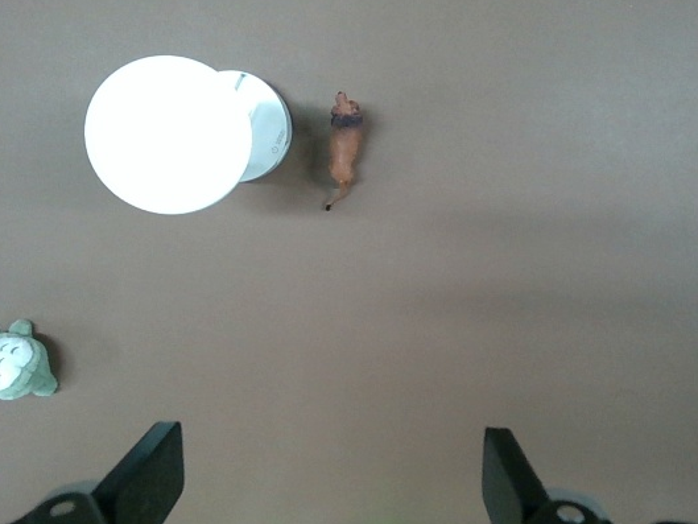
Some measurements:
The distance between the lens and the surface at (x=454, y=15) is 557mm.
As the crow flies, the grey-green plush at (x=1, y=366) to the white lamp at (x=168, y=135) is 404mm.
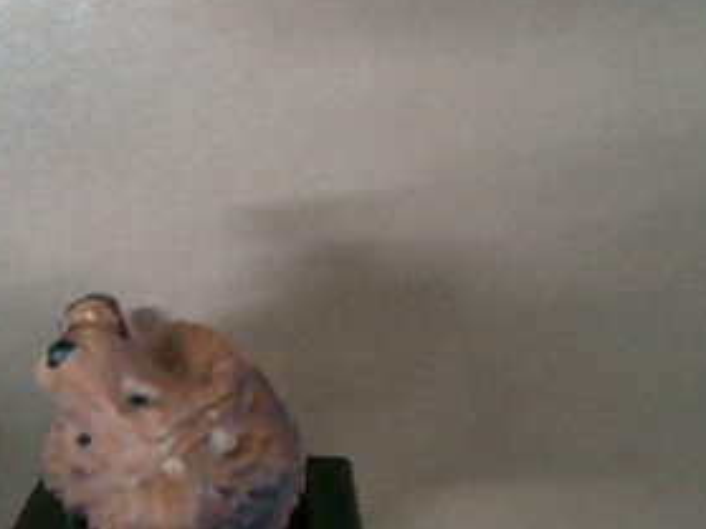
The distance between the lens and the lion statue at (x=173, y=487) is 127mm.
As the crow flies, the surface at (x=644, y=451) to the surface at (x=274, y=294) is 77mm.
